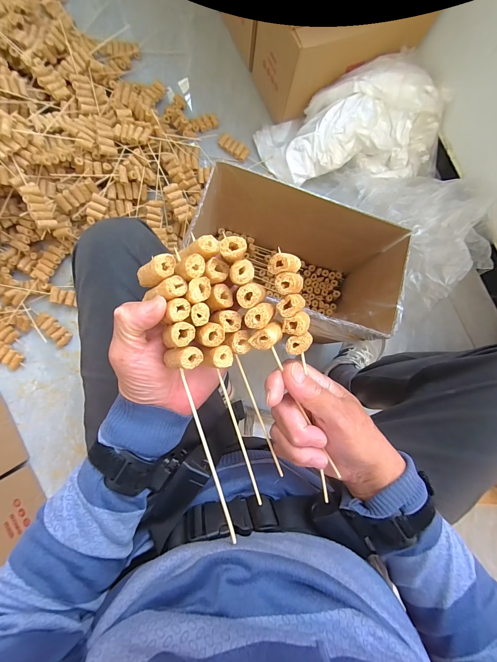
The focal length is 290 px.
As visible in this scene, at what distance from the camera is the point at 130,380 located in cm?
23.0

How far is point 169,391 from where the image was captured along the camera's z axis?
0.252 m

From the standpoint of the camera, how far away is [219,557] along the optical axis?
0.231m

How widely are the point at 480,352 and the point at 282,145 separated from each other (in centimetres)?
71.0

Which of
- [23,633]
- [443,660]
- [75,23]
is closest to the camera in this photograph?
[23,633]

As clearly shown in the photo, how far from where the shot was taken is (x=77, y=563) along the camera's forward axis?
243 millimetres

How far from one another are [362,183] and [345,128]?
0.142 metres

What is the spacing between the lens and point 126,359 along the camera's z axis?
222mm

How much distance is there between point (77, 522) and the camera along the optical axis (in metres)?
0.246

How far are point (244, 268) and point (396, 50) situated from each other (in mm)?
892

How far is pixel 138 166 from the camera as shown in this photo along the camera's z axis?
717 millimetres

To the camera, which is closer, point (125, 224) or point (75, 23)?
point (125, 224)

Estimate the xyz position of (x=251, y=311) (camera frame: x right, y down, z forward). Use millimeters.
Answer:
(2, -15, 229)

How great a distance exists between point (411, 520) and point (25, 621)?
0.318 metres

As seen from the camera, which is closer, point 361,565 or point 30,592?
point 30,592

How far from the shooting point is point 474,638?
0.803 ft

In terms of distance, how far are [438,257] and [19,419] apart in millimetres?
1111

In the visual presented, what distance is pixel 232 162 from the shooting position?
2.704 feet

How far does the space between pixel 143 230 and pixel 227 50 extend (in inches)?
33.29

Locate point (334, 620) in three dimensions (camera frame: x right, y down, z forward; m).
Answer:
(0.063, 0.215, 0.216)

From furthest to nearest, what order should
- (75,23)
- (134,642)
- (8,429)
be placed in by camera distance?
(75,23)
(8,429)
(134,642)

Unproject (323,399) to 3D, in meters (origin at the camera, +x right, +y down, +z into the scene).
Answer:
(0.062, 0.056, 0.242)
